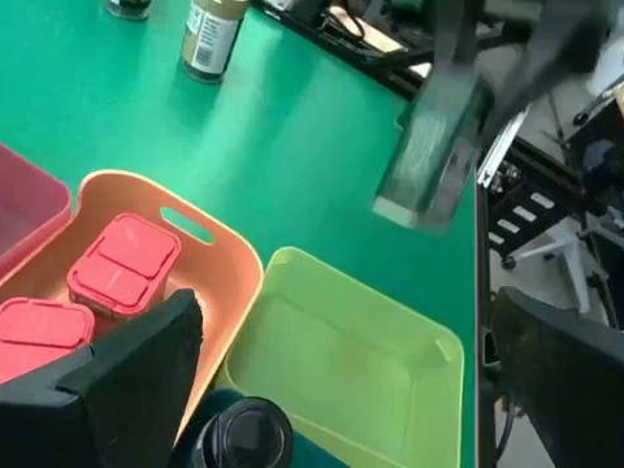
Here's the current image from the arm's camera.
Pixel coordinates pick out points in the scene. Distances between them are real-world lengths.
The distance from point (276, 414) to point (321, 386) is 14.3 cm.
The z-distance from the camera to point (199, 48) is 48.3 cm.
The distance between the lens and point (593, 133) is 309.8 cm.
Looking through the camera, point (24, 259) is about 26.1 cm away.
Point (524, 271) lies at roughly 211.0 cm from the camera.
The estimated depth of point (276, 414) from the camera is 22.3 cm.
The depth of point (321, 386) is 35.9 cm.
